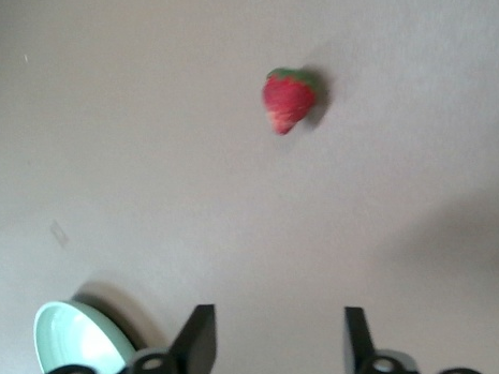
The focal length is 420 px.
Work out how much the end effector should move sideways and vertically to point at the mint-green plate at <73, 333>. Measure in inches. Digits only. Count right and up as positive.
(-10.4, -6.3)
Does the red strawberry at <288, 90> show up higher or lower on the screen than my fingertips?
higher
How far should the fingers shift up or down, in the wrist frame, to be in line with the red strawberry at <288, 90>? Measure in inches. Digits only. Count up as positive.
+4.0
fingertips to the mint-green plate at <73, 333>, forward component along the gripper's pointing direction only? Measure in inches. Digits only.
12.1
